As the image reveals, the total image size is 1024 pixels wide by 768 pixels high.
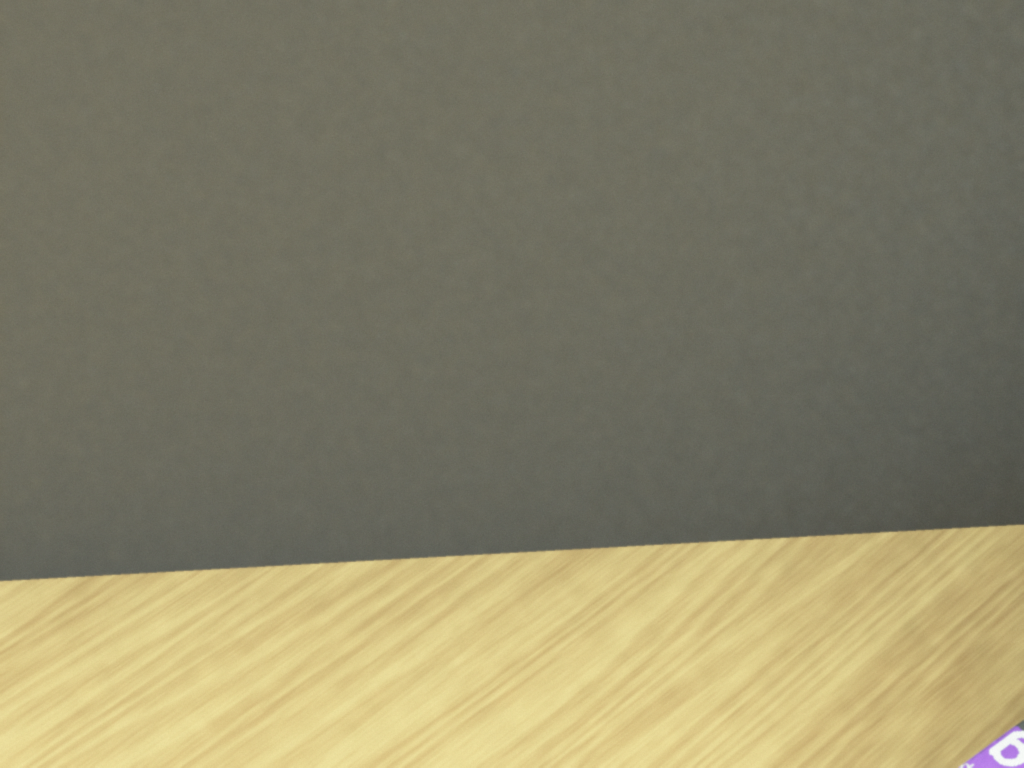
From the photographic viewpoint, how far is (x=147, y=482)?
23.95 inches

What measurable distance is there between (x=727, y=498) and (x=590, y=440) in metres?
0.046

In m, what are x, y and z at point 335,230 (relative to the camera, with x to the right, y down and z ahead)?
(-0.040, -0.035, 0.551)

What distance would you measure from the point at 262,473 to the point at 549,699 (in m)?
0.092

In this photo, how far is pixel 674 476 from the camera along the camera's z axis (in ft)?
2.054

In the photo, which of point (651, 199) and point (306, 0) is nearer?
point (306, 0)

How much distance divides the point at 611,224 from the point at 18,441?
15.6 cm

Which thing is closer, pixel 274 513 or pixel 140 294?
pixel 140 294

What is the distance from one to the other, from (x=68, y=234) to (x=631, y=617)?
0.182m

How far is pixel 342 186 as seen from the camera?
1.777 feet

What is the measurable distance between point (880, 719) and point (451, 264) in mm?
162

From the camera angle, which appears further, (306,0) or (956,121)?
(956,121)

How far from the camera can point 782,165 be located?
0.550m

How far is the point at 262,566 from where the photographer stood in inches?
25.08

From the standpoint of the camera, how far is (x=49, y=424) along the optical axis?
589 mm

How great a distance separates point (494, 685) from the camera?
2.013ft

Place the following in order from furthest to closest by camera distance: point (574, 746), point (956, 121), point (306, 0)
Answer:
point (574, 746)
point (956, 121)
point (306, 0)

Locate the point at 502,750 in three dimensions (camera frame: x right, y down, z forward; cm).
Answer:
(-0.2, 9.1, 60.0)

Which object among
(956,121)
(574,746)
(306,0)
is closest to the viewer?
(306,0)

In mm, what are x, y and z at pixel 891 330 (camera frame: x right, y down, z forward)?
(93, -13, 593)

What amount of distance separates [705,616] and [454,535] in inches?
2.71

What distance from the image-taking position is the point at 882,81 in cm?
53.4

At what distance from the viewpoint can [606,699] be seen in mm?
612
